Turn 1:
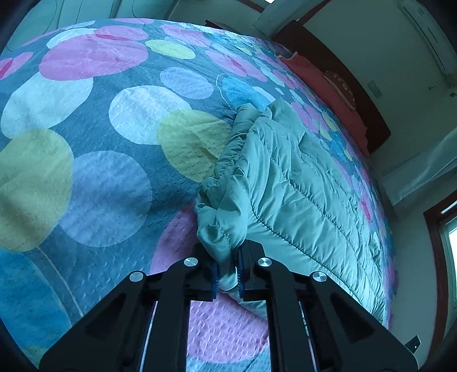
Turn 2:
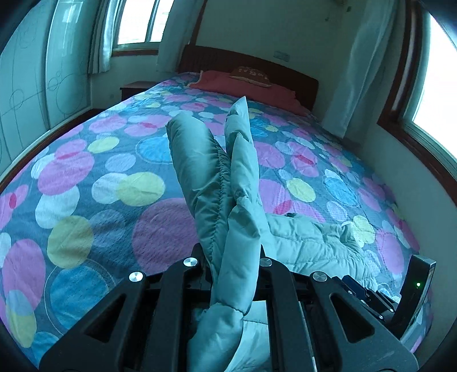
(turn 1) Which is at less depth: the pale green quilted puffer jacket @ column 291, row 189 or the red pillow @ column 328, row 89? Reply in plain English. Of the red pillow @ column 328, row 89 and the pale green quilted puffer jacket @ column 291, row 189, the one nearer the lens is the pale green quilted puffer jacket.
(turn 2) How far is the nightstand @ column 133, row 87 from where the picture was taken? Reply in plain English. From the lens, the nightstand @ column 133, row 87 is about 1.367 m away.
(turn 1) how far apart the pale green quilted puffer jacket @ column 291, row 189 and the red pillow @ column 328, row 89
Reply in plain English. As the crow flies, the pale green quilted puffer jacket @ column 291, row 189 to the red pillow @ column 328, row 89 is 1.264 m.
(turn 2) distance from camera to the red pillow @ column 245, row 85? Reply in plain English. The red pillow @ column 245, row 85 lies at roughly 1.272 m from the camera.
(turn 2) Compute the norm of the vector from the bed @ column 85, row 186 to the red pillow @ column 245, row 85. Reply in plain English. Taking depth into account, the bed @ column 85, row 186 and the red pillow @ column 245, row 85 are 1.352 m apart.
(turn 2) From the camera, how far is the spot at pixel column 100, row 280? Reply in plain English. The distance from the camera to the spot at pixel column 100, row 280 is 0.178 m.
